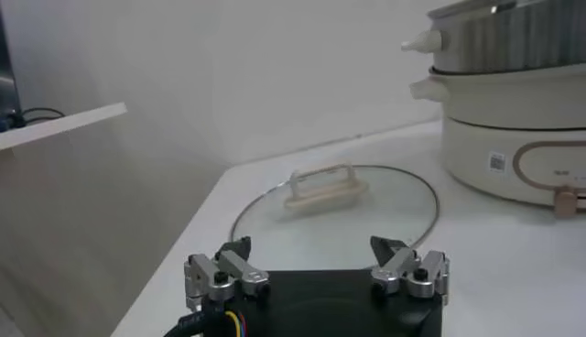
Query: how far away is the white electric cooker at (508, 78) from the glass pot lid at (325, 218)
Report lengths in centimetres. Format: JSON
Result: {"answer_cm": 25.8}
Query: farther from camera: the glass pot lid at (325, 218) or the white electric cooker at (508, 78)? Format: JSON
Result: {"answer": "glass pot lid"}
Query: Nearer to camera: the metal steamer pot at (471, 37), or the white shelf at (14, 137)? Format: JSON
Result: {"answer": "metal steamer pot"}
